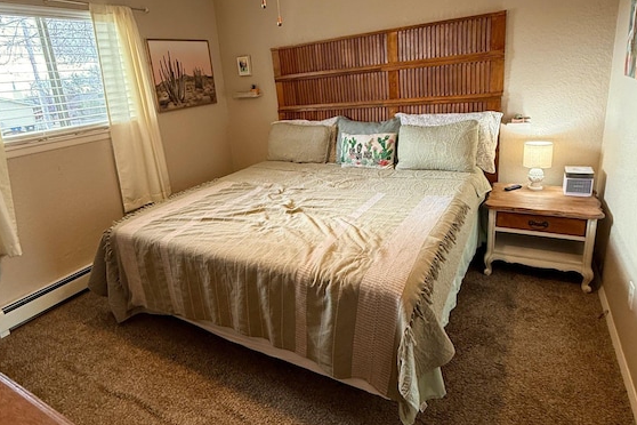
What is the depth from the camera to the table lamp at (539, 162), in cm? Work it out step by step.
Edges: (538, 140), (536, 190)
Real size parallel to the image plane: about 33.2 cm
Size in the image = sqrt((538 - 536)^2 + (190 - 140)^2) = 50 px
Focal length: about 380 px
Distance from the camera = focal length * real size / size in the image = 380 * 33.2 / 50 = 252.3 cm
